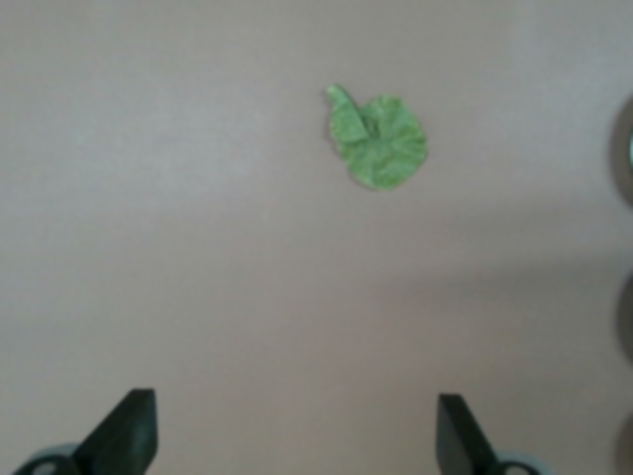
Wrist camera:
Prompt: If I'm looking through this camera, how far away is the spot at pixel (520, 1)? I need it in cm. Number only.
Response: 57.0

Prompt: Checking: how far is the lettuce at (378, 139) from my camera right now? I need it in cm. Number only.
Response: 59.4

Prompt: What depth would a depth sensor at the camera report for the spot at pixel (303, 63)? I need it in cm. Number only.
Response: 59.1

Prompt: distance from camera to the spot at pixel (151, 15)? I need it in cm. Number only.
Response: 59.3

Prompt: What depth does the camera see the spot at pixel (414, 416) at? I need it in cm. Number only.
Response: 63.6

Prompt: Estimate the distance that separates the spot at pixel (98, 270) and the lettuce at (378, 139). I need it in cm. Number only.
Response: 40.4

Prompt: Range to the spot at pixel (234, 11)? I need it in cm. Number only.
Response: 58.8

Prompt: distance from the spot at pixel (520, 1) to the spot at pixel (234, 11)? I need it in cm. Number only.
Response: 34.9

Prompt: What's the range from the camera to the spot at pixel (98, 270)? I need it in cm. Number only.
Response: 63.6

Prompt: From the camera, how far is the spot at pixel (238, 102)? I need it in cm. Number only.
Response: 60.1

